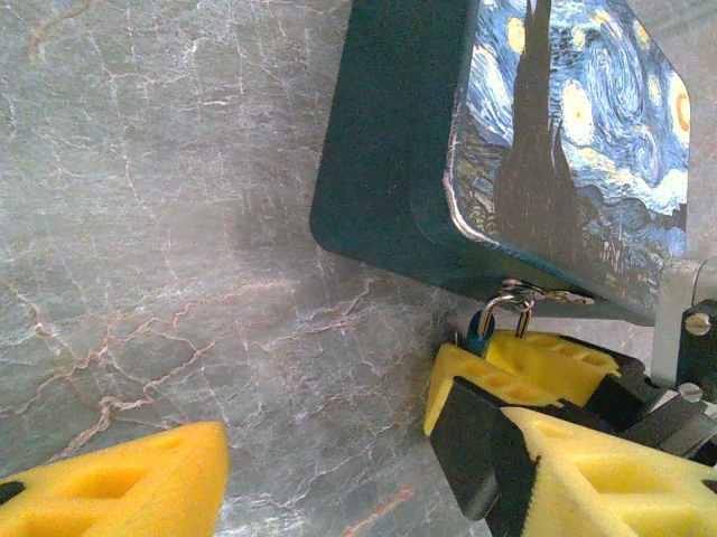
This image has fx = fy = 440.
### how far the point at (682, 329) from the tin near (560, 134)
7.0 cm

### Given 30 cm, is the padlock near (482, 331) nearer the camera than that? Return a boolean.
true

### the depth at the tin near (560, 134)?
14.6 cm

